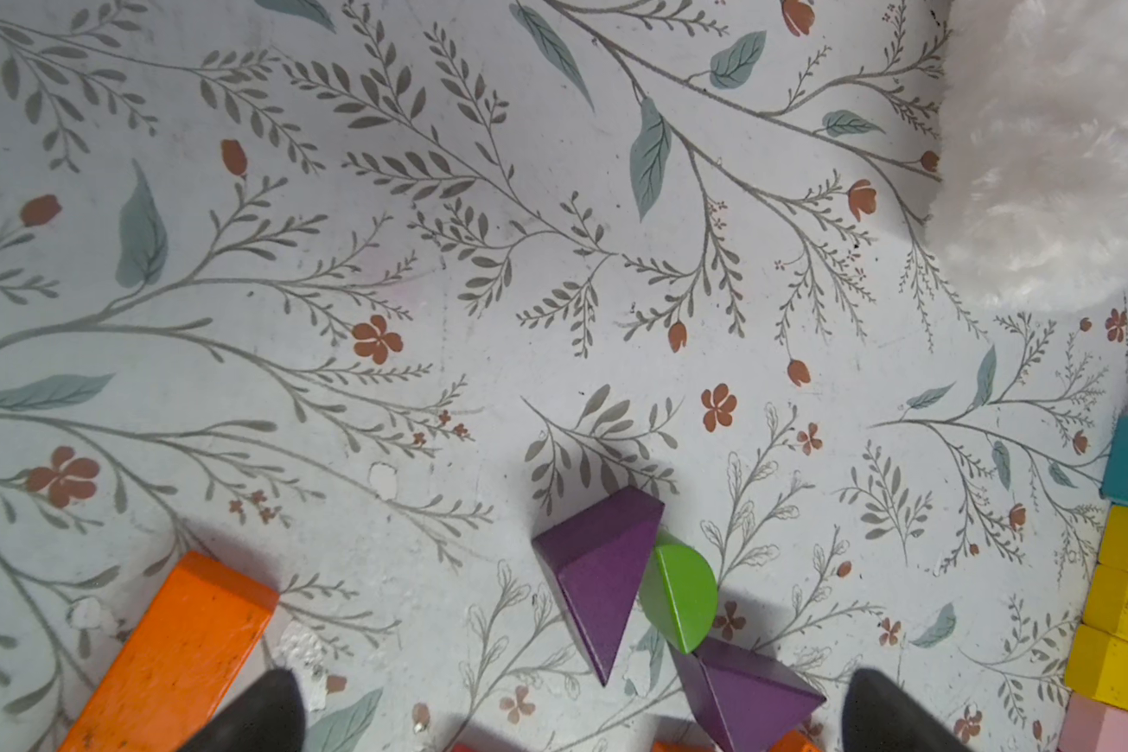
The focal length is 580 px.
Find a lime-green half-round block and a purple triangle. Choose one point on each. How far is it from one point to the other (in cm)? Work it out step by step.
Lime-green half-round block: at (682, 589), depth ≈ 18.9 cm
Purple triangle: at (595, 550), depth ≈ 18.1 cm
Difference in the image plane ≈ 3.2 cm
Depth difference = 18.9 − 18.1 = 0.8 cm
Total distance = √(difference in the image plane² + depth difference²) = √(3.2² + 0.8²) = 3.3 cm
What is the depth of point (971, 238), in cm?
19.4
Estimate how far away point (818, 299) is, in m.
0.24
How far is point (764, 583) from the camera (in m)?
0.23
